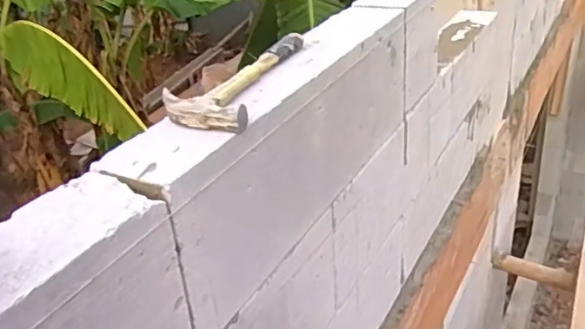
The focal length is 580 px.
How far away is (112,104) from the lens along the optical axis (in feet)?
9.247

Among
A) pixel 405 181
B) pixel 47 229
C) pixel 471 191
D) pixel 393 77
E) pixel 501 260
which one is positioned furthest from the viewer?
pixel 501 260

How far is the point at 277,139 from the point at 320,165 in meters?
0.126

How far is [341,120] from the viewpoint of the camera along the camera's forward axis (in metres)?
0.808

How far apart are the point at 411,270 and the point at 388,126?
44.5cm

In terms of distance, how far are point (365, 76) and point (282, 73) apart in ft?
0.605

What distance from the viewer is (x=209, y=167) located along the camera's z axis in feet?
1.801

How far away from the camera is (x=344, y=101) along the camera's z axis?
0.806 m

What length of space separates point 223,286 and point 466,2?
1359 mm

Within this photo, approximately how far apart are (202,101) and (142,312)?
0.723ft

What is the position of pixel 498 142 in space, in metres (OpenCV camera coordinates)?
(0.715, -0.077, 2.031)

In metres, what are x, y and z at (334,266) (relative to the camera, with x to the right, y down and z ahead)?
(0.062, 0.153, 0.876)

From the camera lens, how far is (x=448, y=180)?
1.461 meters

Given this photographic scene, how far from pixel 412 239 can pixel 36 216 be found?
0.932 meters

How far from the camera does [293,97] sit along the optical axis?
2.223 feet

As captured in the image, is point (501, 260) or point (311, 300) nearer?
point (311, 300)

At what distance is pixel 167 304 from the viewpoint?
53.1 centimetres

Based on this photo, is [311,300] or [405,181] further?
[405,181]

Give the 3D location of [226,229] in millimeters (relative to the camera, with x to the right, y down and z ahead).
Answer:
(-68, 67, 597)

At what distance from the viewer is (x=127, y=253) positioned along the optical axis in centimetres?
46.8

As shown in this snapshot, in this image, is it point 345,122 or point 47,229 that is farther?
point 345,122

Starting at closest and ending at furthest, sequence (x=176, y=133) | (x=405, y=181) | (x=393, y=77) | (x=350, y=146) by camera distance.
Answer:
(x=176, y=133) → (x=350, y=146) → (x=393, y=77) → (x=405, y=181)

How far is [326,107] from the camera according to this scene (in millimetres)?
757
